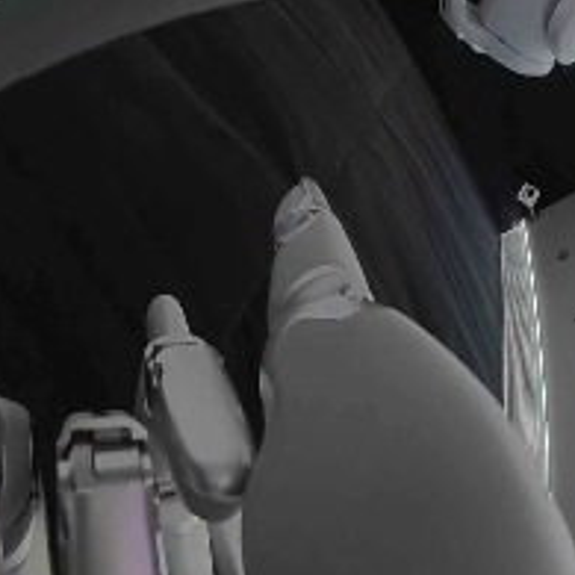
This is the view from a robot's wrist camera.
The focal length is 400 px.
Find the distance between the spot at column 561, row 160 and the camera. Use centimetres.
283.6 centimetres
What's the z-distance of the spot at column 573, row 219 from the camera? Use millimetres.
2662 millimetres
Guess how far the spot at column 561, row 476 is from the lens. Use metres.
1.422 metres
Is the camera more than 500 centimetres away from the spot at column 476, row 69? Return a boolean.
False
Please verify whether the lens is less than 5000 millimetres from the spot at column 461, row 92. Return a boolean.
True
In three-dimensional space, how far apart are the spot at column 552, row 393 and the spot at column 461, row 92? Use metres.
2.004 metres
